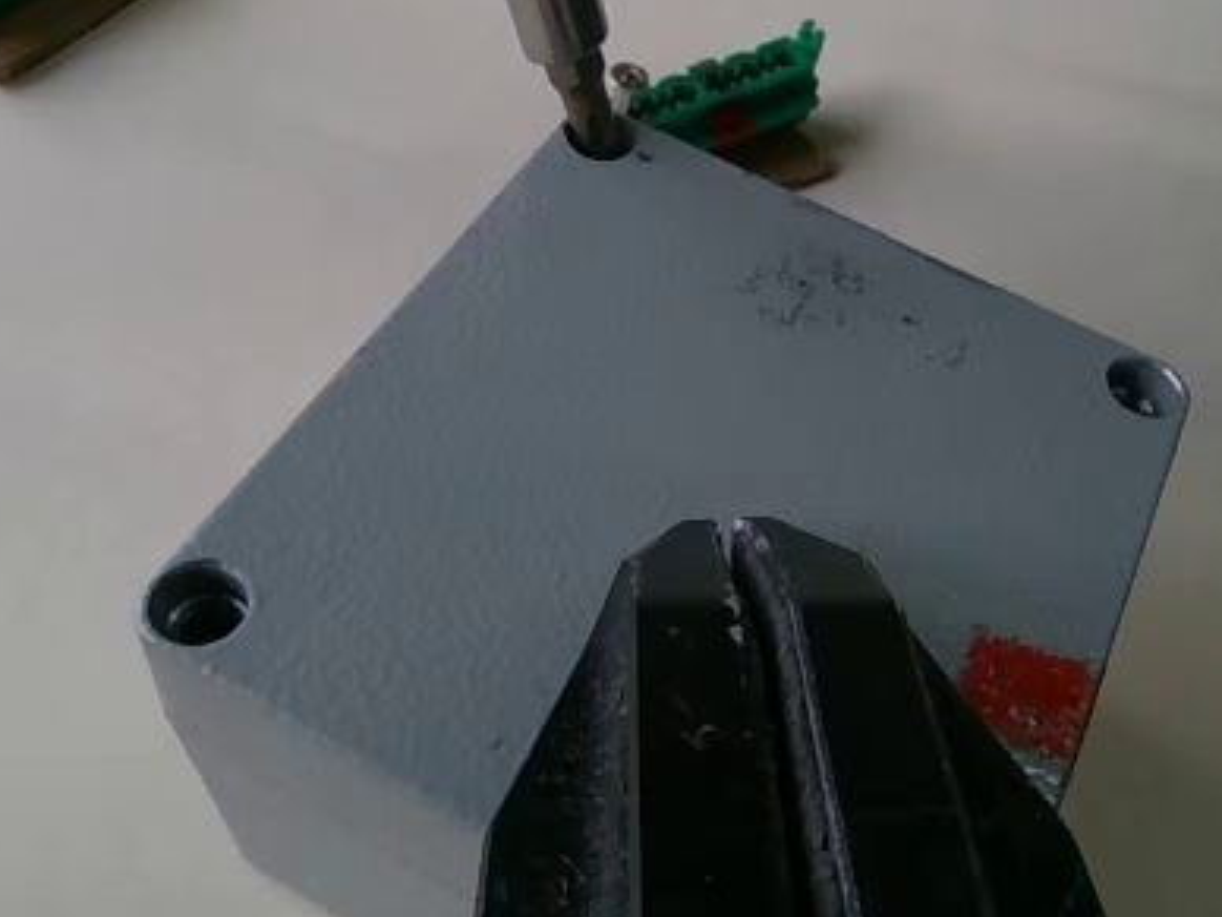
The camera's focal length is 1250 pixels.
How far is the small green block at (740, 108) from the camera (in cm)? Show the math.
True span ~ 1.3 cm
Opposite edges: (722, 61), (752, 137)
Apparent span = sqrt((752 - 722)**2 + (137 - 61)**2) = 82 px
Distance from the camera = focal length * true span / apparent span = 1250 * 1.3 / 82 = 19.8 cm
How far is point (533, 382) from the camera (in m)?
0.116
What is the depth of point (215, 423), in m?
0.177
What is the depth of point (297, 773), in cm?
10.3
